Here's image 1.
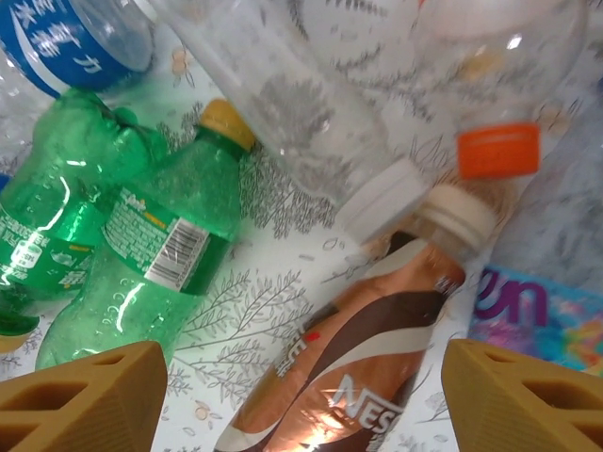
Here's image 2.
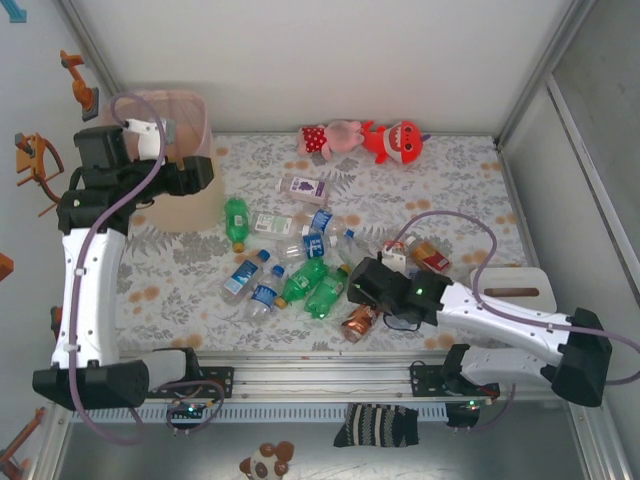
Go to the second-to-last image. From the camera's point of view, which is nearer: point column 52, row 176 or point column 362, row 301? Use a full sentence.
Of point column 52, row 176 and point column 362, row 301, the one in front from the camera's view is point column 362, row 301.

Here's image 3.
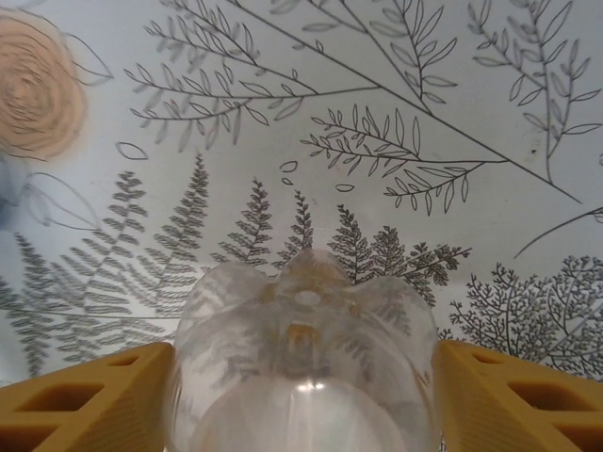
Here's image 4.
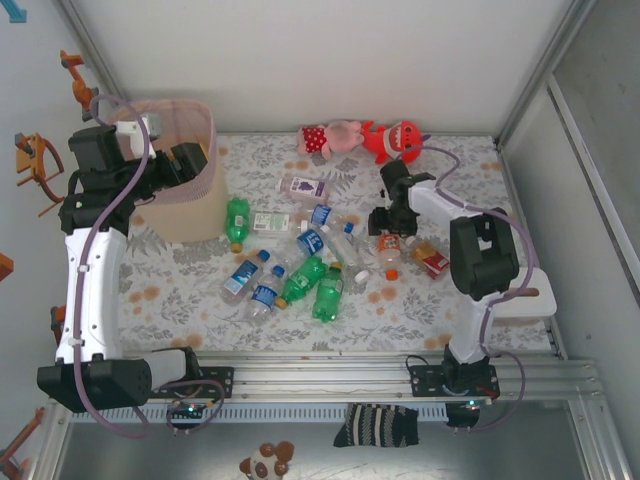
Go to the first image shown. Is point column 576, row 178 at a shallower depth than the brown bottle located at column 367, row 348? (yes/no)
No.

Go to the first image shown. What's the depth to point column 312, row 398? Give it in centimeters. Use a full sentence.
Point column 312, row 398 lies at roughly 14.5 cm from the camera.

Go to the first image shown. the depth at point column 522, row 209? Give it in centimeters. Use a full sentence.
Along the camera's viewing axis, point column 522, row 209 is 17.6 cm out.

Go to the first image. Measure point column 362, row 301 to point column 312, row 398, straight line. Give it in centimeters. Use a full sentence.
The Euclidean distance from point column 362, row 301 to point column 312, row 398 measures 4.3 cm.

